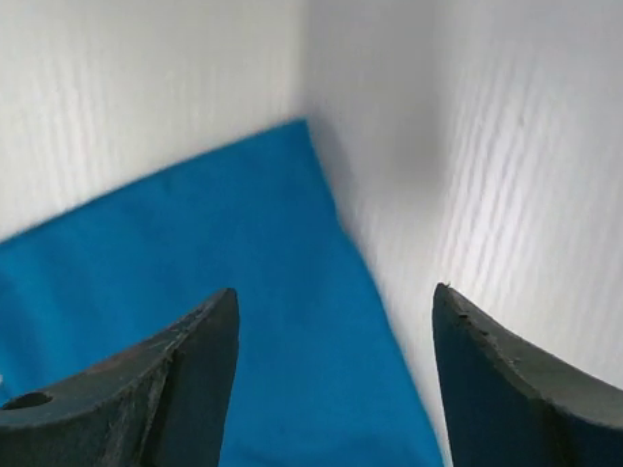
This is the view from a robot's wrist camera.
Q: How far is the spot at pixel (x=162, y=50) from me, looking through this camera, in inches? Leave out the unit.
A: 6.9
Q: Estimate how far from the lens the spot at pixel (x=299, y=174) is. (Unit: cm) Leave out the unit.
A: 18.3
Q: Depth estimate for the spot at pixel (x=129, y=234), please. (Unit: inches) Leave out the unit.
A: 8.0
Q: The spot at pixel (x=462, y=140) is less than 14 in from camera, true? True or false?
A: True.
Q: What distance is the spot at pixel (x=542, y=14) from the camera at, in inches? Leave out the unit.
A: 6.1
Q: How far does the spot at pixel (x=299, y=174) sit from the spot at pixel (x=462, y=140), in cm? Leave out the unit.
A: 5.6
